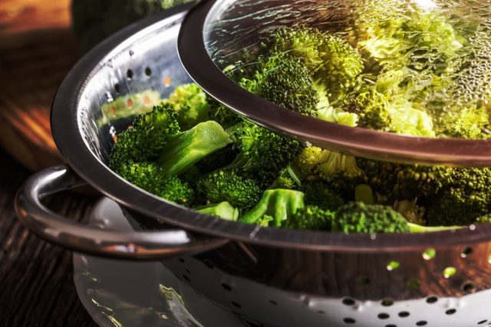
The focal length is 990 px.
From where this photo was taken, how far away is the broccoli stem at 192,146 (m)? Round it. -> about 0.45 m
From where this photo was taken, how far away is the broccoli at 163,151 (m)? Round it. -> about 0.46 m
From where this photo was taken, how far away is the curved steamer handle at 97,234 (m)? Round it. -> about 0.36 m
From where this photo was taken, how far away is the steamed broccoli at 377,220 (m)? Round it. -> about 0.38 m
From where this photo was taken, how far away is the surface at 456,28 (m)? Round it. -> about 0.42 m
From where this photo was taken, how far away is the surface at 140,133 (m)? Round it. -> about 0.45 m
